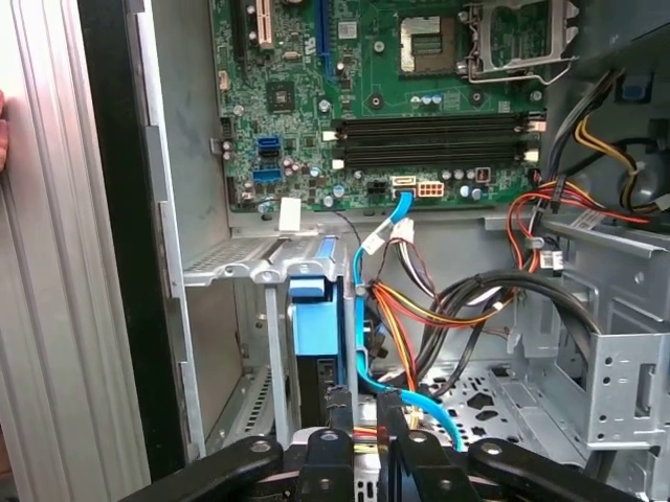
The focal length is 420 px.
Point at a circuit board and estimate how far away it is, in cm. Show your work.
Pixel: (321, 62)
Endpoints: (220, 106), (543, 101)
Apparent size = sqrt((543 - 220)^2 + (106 - 101)^2) = 323 px
Real size: about 24.7 cm
Depth = focal length * real size / apparent size = 420 * 24.7 / 323 = 32.1 cm
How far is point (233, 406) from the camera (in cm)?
31.6
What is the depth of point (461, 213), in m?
0.340
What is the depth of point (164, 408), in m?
0.198
